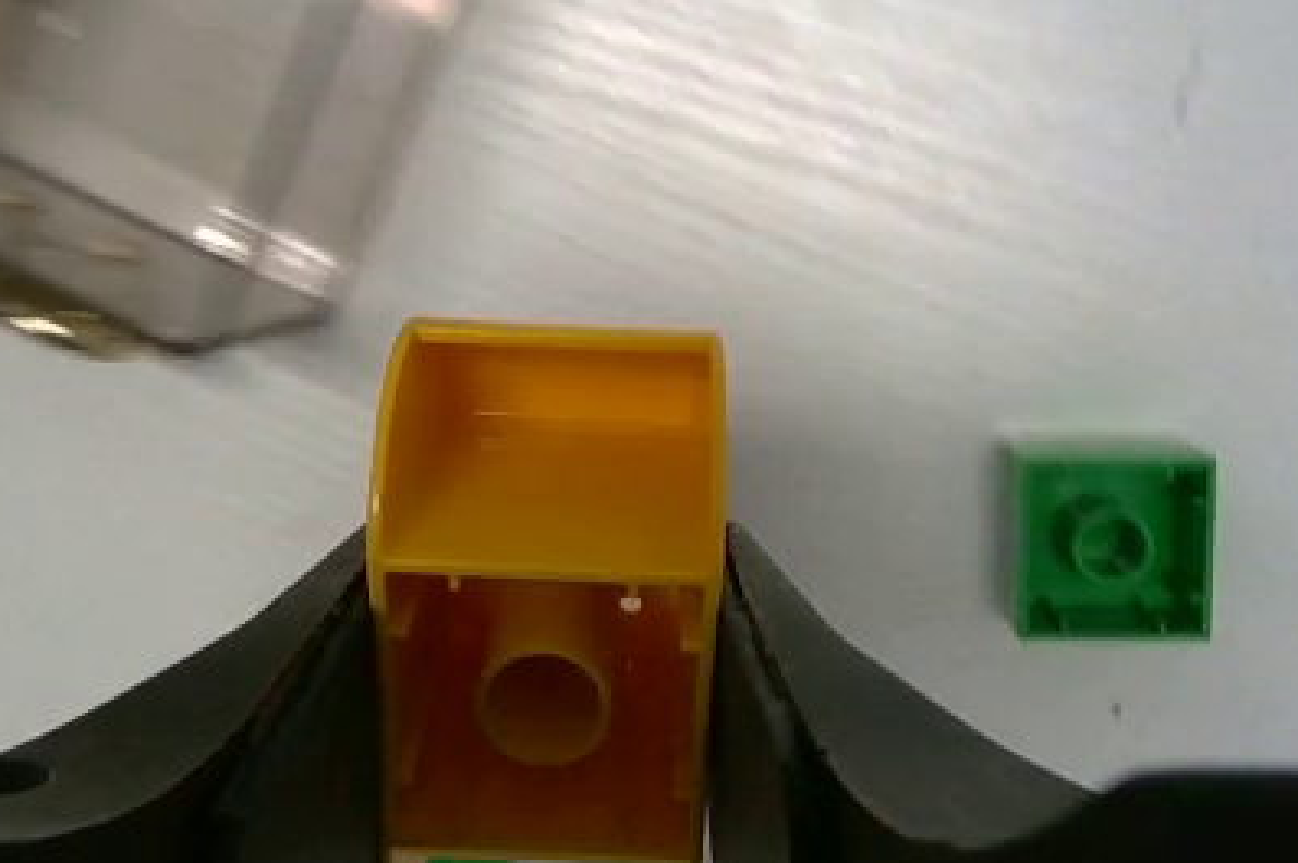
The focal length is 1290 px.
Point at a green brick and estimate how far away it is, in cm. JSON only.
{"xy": [1116, 518], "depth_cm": 21.3}
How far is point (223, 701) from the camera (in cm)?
9.0
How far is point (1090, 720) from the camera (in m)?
0.238
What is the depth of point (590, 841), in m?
0.133
